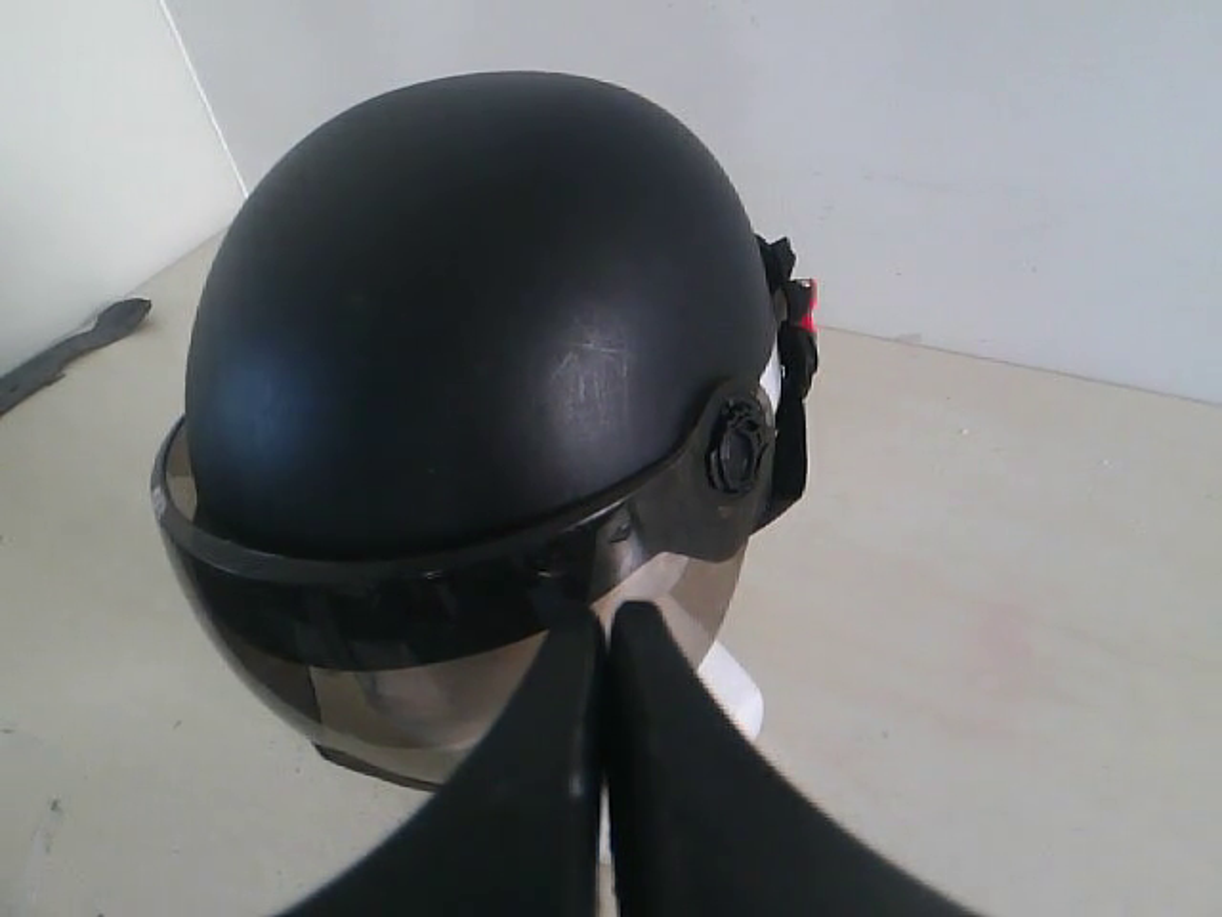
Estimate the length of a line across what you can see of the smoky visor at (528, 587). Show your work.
Real span ≈ 18.4 cm
Edges: (196, 610), (737, 574)
Apparent span = √((737 − 196)² + (610 − 574)²) = 542 px
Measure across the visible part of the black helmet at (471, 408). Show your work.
Real span ≈ 26.4 cm
Edges: (168, 549), (790, 261)
Apparent span = √((790 − 168)² + (549 − 261)²) = 685 px
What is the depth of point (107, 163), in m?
1.027
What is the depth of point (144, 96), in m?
1.031
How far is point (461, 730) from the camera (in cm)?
30.1
